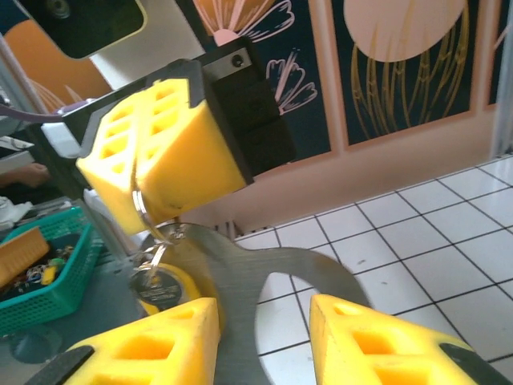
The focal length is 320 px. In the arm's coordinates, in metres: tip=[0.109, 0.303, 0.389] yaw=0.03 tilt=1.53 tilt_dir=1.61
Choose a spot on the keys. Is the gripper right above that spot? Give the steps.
Keys: at (159, 273)
Where the gripper would land: below the picture
Gap right in the picture ≈ -0.031 m
Gap up in the picture ≈ 0.011 m
Picture right, in the arm's axes = (cos(yaw), sin(yaw)) = (cos(0.03), sin(0.03)) = (1.000, 0.030)
Picture up, in the arm's axes = (-sin(yaw), cos(yaw)) = (-0.030, 1.000)
Move = gap right × picture right + gap up × picture up = -0.031 × (1.000, 0.030) + 0.011 × (-0.030, 1.000) = (-0.031, 0.010) m
New position = tip + move = (0.109, 0.303) + (-0.031, 0.010) = (0.078, 0.313) m
Distance to move = √((-0.031)² + 0.010²) = 0.033 m
Lined up (within 0.02 m)? 0.033 ≥ 0.02, so no
